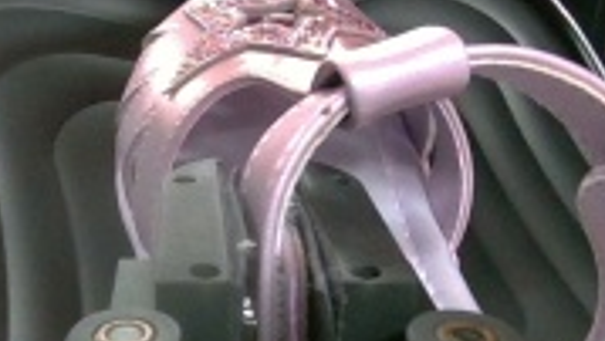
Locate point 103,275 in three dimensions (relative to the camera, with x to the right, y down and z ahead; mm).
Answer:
(-54, 28, 191)

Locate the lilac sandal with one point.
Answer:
(316, 109)

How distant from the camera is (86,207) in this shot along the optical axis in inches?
8.06

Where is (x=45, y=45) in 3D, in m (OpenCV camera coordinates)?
(-0.087, -0.043, 0.240)

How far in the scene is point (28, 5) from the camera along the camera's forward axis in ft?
0.81

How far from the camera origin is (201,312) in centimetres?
7.8

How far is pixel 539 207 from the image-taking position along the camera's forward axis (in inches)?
9.78

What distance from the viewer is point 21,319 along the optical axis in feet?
0.58

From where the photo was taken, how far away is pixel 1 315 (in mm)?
176

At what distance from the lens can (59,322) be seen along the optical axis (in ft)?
0.59

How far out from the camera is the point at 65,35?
244 mm
